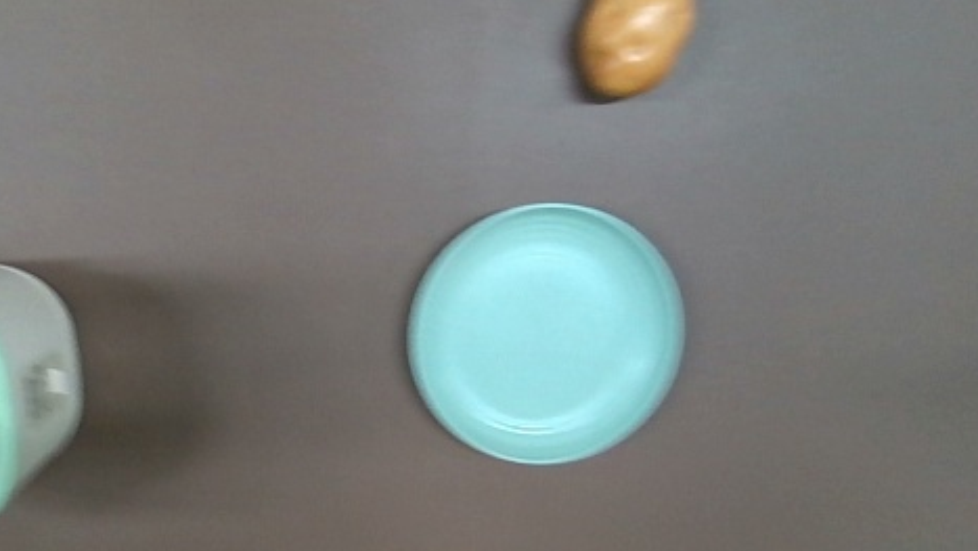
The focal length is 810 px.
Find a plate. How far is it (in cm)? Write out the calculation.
Pixel: (549, 323)
Endpoints: (409, 334), (683, 334)
Apparent size = 683 − 409 = 274 px
True size ≈ 20.3 cm
Depth = focal length × true size / apparent size = 810 × 20.3 / 274 = 60.0 cm
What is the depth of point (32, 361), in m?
0.532
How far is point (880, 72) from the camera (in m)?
0.574
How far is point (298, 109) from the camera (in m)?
0.592
